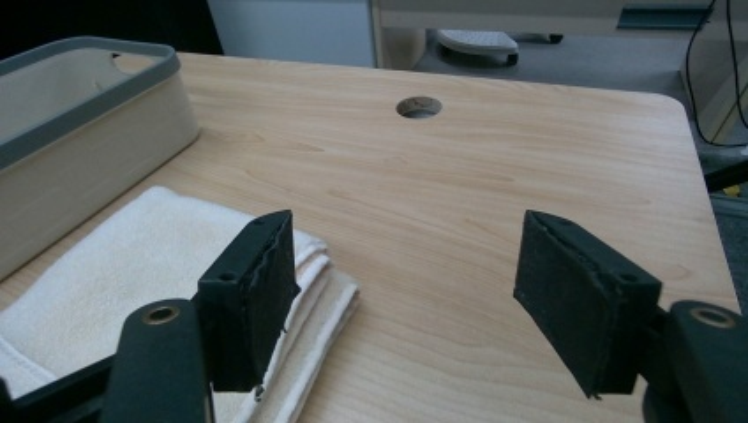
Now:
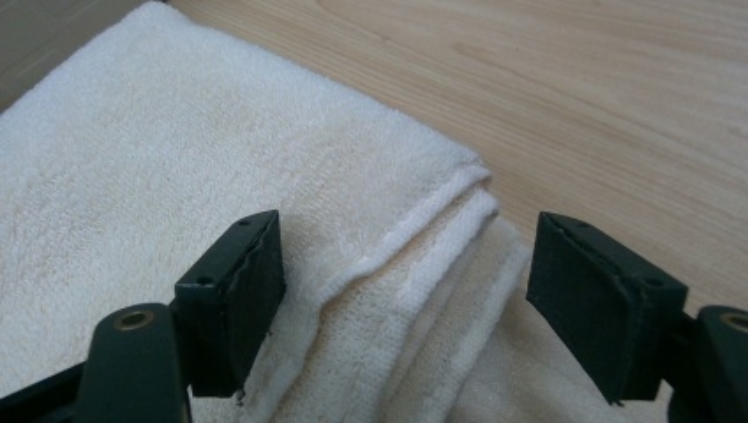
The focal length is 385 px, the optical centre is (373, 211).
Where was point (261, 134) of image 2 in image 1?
[219, 243]
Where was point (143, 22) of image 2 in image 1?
[153, 196]
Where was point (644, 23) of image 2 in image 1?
[428, 172]
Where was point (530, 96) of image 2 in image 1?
[369, 214]
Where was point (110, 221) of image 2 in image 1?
[140, 293]
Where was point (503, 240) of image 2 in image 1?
[340, 281]
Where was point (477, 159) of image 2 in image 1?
[318, 242]
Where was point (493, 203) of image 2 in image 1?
[325, 260]
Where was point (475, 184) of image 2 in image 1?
[317, 252]
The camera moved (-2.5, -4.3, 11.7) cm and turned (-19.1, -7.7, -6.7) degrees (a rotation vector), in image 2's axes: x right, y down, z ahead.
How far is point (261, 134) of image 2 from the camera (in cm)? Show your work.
Match in image 1: (219, 243)
Lens distortion: small
Without the rotation = (219, 243) rotated by (19.1, 7.7, 6.7) degrees = (277, 99)
Parallax in y = 99 - 134 = -35 px
Pixels from centre = 99 - 211 = -112 px
Depth = (focal length · move down - pixels from centre · move ahead) / parallax = (385 · (-4.3) - (-112) · 11.7) / (-35) = (-1655.5 - (-1310.4)) / (-35) = -345.1 / (-35) = 9.9 cm
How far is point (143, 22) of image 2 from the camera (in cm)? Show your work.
Match in image 1: (153, 196)
Lens distortion: small
Without the rotation = (153, 196) rotated by (19.1, 7.7, 6.7) degrees = (214, 42)
Parallax in x = 214 - 143 = 71 px
Pixels from centre = 214 - 373 = -159 px
Depth = (focal length · move right - pixels from centre · move ahead) / parallax = (385 · (-2.5) - (-159) · 11.7) / 71 = (-962.5 - (-1860.3)) / 71 = 897.8 / 71 = 12.6 cm
